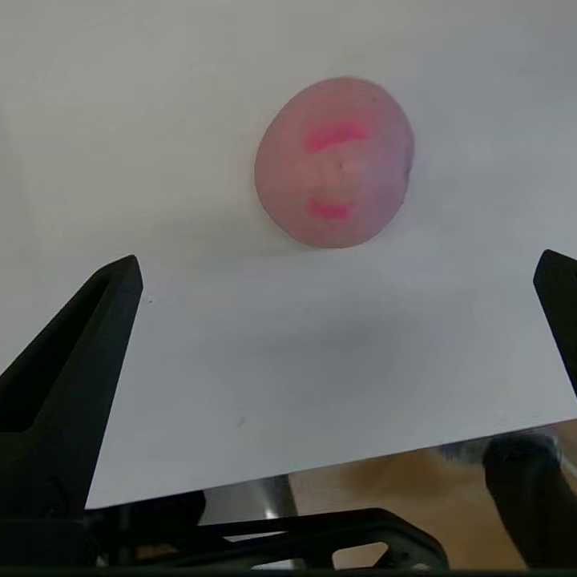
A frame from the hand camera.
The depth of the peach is 0.192m.
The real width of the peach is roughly 0.075m.
